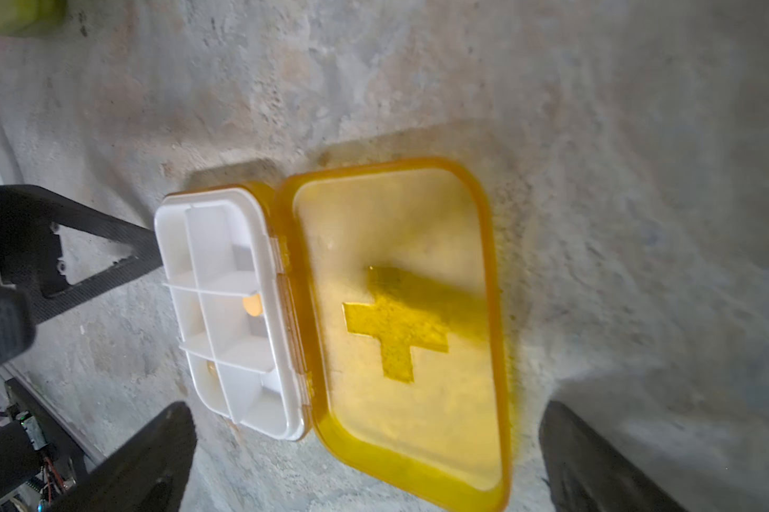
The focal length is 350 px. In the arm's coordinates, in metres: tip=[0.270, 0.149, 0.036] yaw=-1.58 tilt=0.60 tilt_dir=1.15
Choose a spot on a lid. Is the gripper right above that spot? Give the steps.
Lid: pixel (406, 318)
Where the gripper would land: (408, 360)
Offset right in the picture ≈ -0.001 m
Offset up in the picture ≈ 0.014 m
Picture right, in the arm's axes = (cos(yaw), sin(yaw)) = (cos(-1.58), sin(-1.58)) = (-0.009, -1.000)
Picture up, in the arm's axes = (-sin(yaw), cos(yaw)) = (1.000, -0.009)
Move = offset right × picture right + offset up × picture up = -0.001 × (-0.009, -1.000) + 0.014 × (1.000, -0.009) = (0.014, 0.001) m
Target = tip + move = (0.270, 0.149) + (0.014, 0.001) = (0.284, 0.150) m
Length of the move = √(0.014² + 0.001²) = 0.014 m
Lined up (within 0.02 m)? 0.014 < 0.02, so yes
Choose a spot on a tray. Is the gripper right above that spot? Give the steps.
Tray: pixel (226, 307)
Where the gripper would land: (408, 360)
Offset right in the picture ≈ -0.079 m
Offset up in the picture ≈ 0.000 m
Picture right, in the arm's axes = (cos(yaw), sin(yaw)) = (cos(-1.58), sin(-1.58)) = (-0.009, -1.000)
Picture up, in the arm's axes = (-sin(yaw), cos(yaw)) = (1.000, -0.009)
Move = offset right × picture right + offset up × picture up = -0.079 × (-0.009, -1.000) + 0.000 × (1.000, -0.009) = (0.001, 0.079) m
Target = tip + move = (0.270, 0.149) + (0.001, 0.079) = (0.271, 0.228) m
Length of the move = √(0.001² + 0.079²) = 0.079 m
Lined up (within 0.02 m)? 0.079 ≥ 0.02, so no
